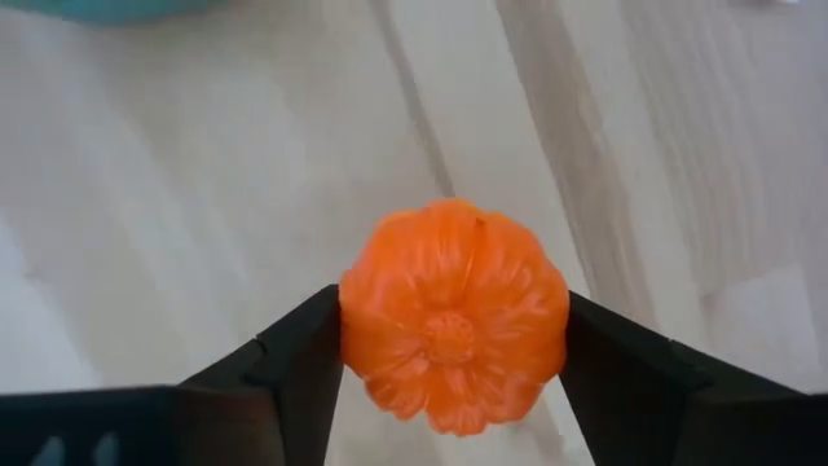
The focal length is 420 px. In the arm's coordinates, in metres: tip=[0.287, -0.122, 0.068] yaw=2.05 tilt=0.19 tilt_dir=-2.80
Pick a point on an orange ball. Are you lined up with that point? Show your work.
Orange ball: at (453, 315)
Going straight down, the gripper lands at: (456, 310)
Offset right in the picture ~ -0.003 m
Offset up in the picture ~ 0.007 m
Picture right, in the arm's axes = (cos(yaw), sin(yaw)) = (cos(2.05), sin(2.05)) = (-0.461, 0.887)
Picture up, in the arm's axes = (-sin(yaw), cos(yaw)) = (-0.887, -0.461)
Move = offset right * picture right + offset up * picture up = -0.003 * (-0.461, 0.887) + 0.007 * (-0.887, -0.461) = (-0.005, -0.006) m
New position = tip + move = (0.287, -0.122) + (-0.005, -0.006) = (0.282, -0.128) m
Distance to move = sqrt((-0.005)**2 + (-0.006)**2) = 0.008 m
Lined up (within 0.02 m)? 0.008 < 0.02, so yes
